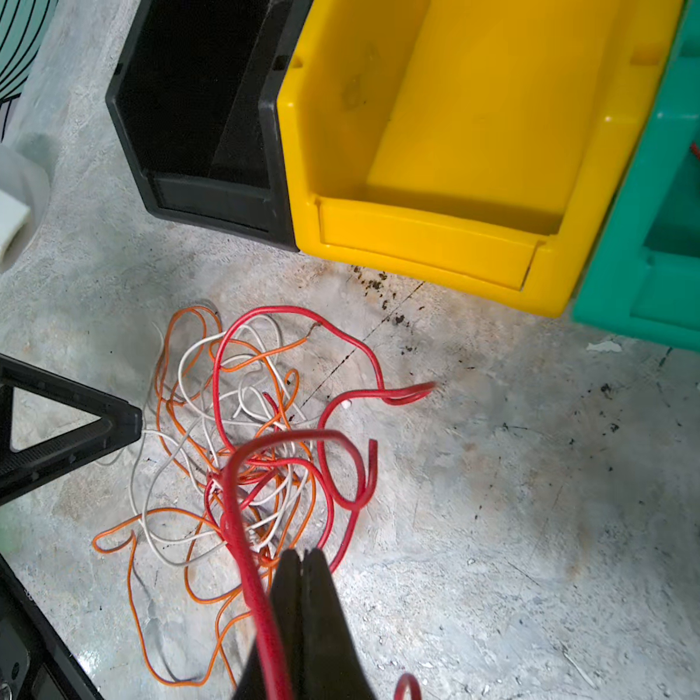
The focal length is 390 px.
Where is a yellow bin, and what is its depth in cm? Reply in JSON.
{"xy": [465, 115], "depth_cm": 20.3}
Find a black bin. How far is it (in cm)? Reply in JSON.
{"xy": [200, 69], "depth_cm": 25.2}
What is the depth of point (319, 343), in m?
0.220
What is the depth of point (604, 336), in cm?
16.3
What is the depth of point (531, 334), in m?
0.175
